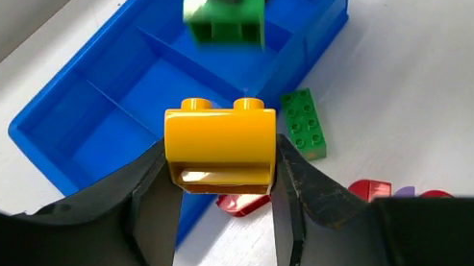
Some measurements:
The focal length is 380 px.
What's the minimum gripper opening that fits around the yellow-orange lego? The yellow-orange lego is approximately 35 mm in width.
